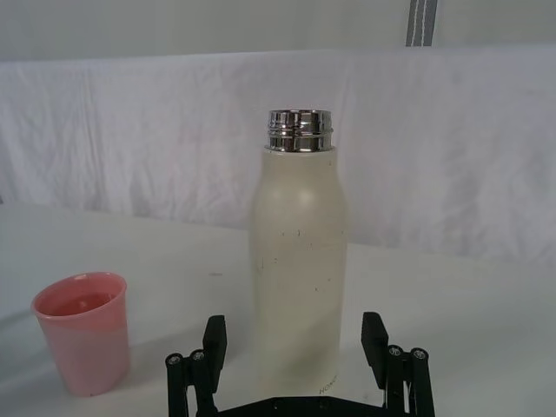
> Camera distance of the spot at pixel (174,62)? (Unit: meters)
0.635 m.
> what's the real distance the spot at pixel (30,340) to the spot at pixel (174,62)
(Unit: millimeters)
507 mm.
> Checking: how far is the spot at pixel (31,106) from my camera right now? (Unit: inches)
30.0 in.
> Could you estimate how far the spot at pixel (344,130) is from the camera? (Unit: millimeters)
582 mm.
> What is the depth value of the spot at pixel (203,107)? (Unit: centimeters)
64.4 cm.
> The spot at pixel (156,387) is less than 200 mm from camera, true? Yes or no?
No.
